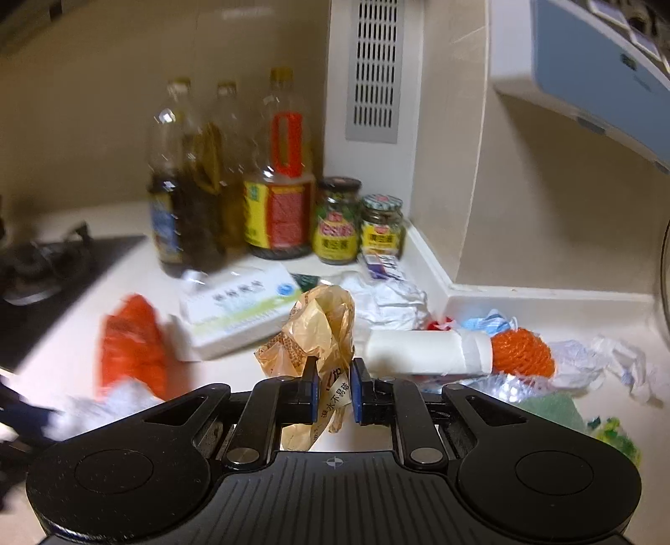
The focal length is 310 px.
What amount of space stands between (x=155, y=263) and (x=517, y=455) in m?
0.527

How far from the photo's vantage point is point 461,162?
0.286m

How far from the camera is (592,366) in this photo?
0.206m

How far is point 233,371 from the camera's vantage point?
272mm

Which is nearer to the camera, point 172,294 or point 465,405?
point 465,405

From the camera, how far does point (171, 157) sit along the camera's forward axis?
0.354m

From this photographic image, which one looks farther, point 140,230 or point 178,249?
point 140,230

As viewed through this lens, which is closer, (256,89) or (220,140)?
(220,140)

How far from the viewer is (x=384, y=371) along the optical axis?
9.81 inches

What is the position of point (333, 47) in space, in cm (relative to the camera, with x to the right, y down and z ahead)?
(0.4, -36.5, 37.2)

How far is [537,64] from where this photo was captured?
0.141m

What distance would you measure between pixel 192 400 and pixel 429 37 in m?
0.511

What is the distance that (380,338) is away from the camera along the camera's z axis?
26.2cm

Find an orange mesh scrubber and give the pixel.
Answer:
(524, 351)

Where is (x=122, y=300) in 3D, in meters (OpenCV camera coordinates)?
(-0.283, 0.016, 0.358)

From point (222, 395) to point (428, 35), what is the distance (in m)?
0.511

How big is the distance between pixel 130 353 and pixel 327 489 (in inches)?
8.05

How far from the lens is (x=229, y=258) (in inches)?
18.77
